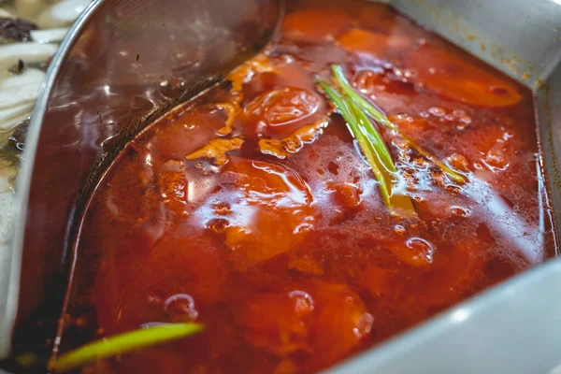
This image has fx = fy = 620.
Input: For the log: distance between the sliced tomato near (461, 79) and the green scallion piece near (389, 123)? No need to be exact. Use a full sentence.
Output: distance from the sliced tomato near (461, 79) to the green scallion piece near (389, 123) is roughly 57mm
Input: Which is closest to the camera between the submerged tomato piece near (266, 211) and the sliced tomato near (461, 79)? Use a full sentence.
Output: In the comparison between the submerged tomato piece near (266, 211) and the sliced tomato near (461, 79), the closer to the camera is the submerged tomato piece.
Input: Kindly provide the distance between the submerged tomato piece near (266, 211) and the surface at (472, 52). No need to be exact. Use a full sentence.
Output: The real-world distance between the submerged tomato piece near (266, 211) and the surface at (472, 52) is approximately 156mm.
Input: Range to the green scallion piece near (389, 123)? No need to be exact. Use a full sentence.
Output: From the viewpoint of this photo, the green scallion piece near (389, 123) is 256mm away.
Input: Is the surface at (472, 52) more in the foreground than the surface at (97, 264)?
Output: No.
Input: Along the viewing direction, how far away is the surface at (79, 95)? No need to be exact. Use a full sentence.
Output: From where the picture was taken, the surface at (79, 95) is about 220mm away.
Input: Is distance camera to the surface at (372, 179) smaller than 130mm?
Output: No.
